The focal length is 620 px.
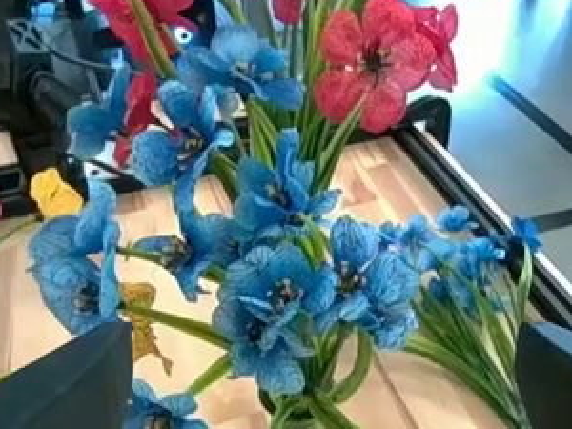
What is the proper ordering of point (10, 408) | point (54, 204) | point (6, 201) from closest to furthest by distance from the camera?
point (10, 408) < point (54, 204) < point (6, 201)

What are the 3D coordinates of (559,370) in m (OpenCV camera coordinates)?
(0.041, 0.023, 0.091)

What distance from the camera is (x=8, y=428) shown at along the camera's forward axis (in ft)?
0.215

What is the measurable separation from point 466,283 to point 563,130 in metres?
2.047

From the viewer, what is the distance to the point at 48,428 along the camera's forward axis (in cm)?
7.2

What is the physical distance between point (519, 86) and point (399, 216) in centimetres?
219.9

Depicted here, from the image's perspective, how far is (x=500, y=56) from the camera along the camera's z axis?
277.4cm

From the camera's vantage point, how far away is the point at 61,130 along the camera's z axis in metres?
0.570

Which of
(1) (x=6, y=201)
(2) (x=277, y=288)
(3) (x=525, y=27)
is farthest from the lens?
(3) (x=525, y=27)

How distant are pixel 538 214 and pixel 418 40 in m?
1.883

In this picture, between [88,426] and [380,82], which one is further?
[380,82]

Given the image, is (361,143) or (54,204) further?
(361,143)

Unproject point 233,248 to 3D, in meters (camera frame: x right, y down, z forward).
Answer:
(-0.015, 0.010, 0.175)

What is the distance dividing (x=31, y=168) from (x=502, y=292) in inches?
17.34

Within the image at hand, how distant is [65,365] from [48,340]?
0.442 m

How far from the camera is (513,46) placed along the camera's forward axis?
283.3 centimetres

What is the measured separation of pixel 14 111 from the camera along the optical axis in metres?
0.538

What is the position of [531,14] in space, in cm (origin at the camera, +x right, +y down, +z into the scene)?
(120.7, -98.4, 309.9)

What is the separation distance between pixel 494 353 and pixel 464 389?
0.110 feet

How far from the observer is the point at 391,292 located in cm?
17.5

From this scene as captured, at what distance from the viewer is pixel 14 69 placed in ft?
1.720

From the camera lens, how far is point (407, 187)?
623mm

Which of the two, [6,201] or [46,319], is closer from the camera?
[46,319]
